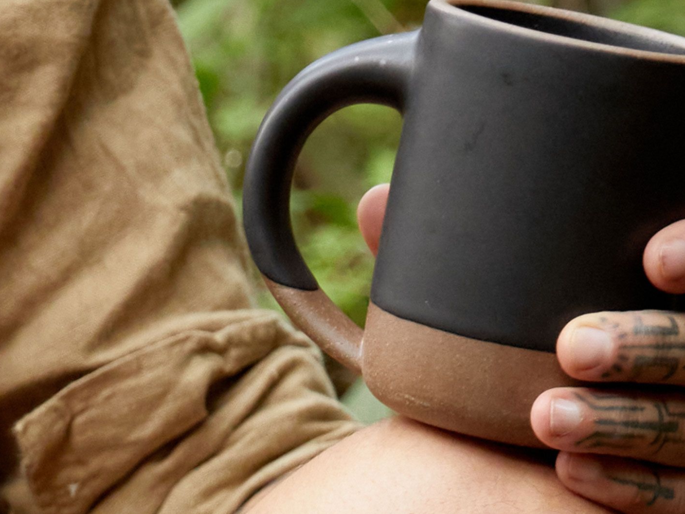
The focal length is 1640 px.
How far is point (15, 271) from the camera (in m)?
0.589
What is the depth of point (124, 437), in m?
0.586
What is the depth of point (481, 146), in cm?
44.4
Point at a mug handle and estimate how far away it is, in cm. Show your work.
Position in the image: (279, 162)
Edges: (288, 314), (343, 48)
Span in the image = sqrt((343 - 288)**2 + (314 - 48)**2) = 272 px
Actual span ~ 8.1 cm
Distance from the camera = focal length * actual span / span in the image = 1640 * 8.1 / 272 = 48.8 cm
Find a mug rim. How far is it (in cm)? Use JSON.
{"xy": [585, 19], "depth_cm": 48.7}
